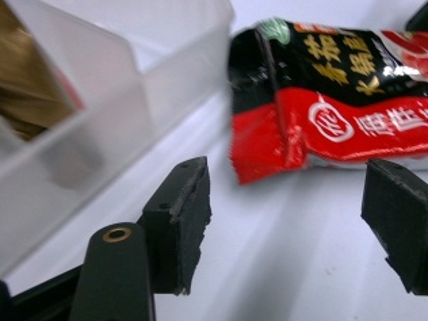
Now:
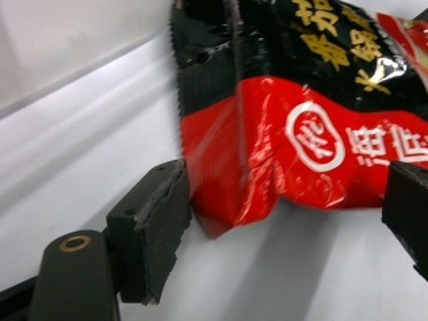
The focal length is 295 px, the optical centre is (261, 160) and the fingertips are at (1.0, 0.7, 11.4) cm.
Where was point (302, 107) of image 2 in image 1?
[319, 106]
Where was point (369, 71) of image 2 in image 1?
[366, 81]
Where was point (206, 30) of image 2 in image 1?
[251, 68]
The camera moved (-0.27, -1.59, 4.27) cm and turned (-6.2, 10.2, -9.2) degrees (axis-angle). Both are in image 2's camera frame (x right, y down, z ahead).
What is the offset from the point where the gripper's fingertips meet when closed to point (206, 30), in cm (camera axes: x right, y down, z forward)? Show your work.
Same point in image 1: (251, 68)
Lens distortion: small
With the camera's turn undone = (251, 68) rotated by (6.2, -10.2, 9.2) degrees = (215, 25)
Parallax in x = 215 − 206 = 9 px, too small to triangulate
Depth by eye ≈ 11.5 cm
Right of the camera = (x − centre x) × depth / focal length = (206 − 261) × 11.5 / 295 = -2.1 cm
Down from the camera = (y − centre y) × depth / focal length = (30 − 160) × 11.5 / 295 = -5.1 cm
Offset = (right, down, depth) − fingertips = (-2.1, -5.1, 11.5) − (1.0, 0.7, 11.4) = (-3.1, -5.8, 0.1) cm
Between the fingers? no
